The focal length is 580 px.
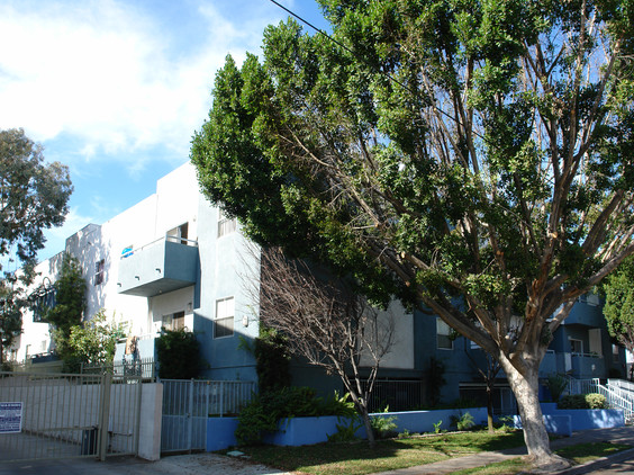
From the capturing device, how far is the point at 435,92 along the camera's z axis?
12126 millimetres

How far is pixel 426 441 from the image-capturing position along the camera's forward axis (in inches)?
644

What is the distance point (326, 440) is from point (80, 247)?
20.1m

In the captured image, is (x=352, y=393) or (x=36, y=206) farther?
(x=36, y=206)

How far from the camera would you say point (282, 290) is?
52.9 ft

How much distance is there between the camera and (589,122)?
11620mm

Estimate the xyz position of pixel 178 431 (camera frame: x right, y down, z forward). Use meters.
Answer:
(-3.41, 4.77, 14.54)

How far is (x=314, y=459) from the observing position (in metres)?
13.1

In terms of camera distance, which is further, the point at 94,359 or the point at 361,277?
the point at 94,359

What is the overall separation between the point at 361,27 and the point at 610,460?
1137 cm

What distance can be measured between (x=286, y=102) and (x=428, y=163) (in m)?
3.31

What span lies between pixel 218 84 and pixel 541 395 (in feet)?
66.5

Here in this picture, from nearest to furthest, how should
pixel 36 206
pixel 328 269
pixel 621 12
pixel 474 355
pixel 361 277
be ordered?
pixel 621 12 → pixel 361 277 → pixel 328 269 → pixel 474 355 → pixel 36 206

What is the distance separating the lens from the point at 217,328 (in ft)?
60.0

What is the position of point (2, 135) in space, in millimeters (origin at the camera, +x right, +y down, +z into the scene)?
(-16480, -5345, 30957)

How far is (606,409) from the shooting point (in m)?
22.1

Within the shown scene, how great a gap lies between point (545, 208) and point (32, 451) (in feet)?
47.0

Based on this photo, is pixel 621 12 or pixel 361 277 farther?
pixel 361 277

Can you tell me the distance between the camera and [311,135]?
40.4 ft

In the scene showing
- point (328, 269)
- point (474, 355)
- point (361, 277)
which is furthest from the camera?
point (474, 355)

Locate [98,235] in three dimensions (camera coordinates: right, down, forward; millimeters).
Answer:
(-10508, -87, 28358)

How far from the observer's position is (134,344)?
20.3 meters

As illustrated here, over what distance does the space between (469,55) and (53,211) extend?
91.8ft
